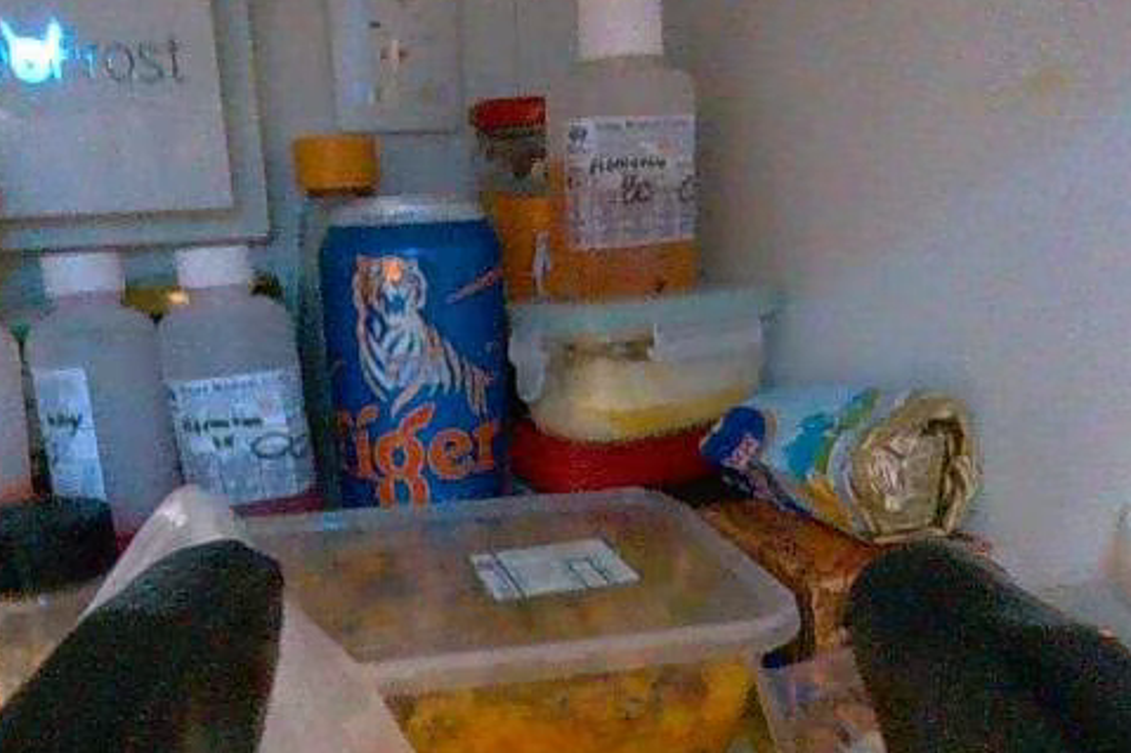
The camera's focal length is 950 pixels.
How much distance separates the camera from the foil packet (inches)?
~10.7 in
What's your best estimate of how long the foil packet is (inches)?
~3.4 in
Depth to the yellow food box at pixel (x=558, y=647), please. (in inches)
~9.2 in
